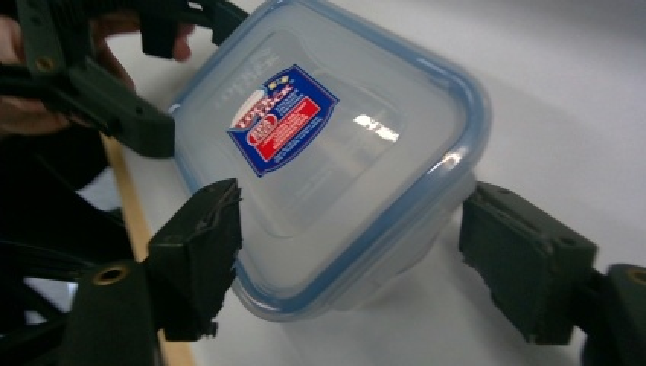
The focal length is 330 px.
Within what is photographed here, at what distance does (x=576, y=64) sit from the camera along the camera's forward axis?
5.08 inches

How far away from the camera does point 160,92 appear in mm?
265

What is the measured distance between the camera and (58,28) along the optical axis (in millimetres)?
133

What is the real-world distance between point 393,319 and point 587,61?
0.12 metres

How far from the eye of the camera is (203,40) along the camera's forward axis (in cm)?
26.6

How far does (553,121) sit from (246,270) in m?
0.12

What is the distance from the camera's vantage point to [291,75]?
0.12 meters

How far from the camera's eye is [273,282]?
9.5 centimetres

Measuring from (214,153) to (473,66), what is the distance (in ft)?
0.39

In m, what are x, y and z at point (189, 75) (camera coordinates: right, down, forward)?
(-0.102, -0.083, 0.255)

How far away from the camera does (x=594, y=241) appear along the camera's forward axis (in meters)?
0.11

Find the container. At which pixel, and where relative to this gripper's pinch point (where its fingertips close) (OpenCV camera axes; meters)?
(328, 144), offset (-0.007, -0.019, -0.009)

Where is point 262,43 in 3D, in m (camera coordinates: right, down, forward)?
(-0.025, -0.059, 0.140)

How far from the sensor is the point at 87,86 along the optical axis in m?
0.12

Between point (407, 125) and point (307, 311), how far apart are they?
5.9 centimetres

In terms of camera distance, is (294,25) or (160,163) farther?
(160,163)

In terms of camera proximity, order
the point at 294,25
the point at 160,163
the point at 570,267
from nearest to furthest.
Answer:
the point at 570,267 → the point at 294,25 → the point at 160,163

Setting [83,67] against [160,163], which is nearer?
[83,67]
